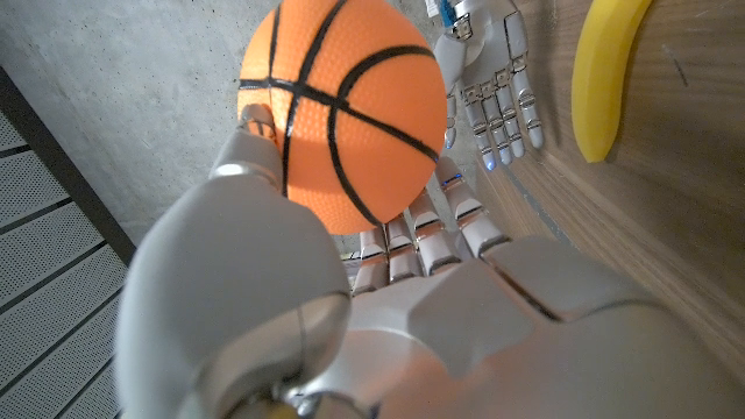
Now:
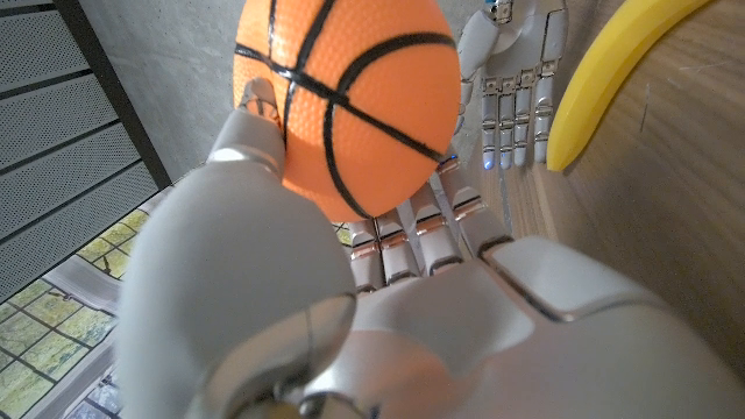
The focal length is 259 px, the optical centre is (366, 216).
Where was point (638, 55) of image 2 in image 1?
[634, 27]
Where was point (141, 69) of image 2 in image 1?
[151, 225]
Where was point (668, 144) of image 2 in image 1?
[738, 81]
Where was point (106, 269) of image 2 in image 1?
out of view
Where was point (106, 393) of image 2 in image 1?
out of view
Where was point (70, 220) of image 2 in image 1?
[95, 402]
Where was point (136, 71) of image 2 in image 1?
[147, 229]
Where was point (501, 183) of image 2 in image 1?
[527, 198]
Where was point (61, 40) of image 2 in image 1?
[78, 227]
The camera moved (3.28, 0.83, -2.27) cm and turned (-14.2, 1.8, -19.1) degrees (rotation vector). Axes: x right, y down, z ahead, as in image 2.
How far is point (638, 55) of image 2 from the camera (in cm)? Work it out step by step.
Match in image 1: (634, 27)
Lens distortion: small, but non-square pixels can throw off triangulation
Depth ≈ 20.4 cm
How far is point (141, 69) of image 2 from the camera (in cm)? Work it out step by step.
Match in image 1: (151, 225)
Lens distortion: small, but non-square pixels can throw off triangulation
Depth ≈ 106.6 cm
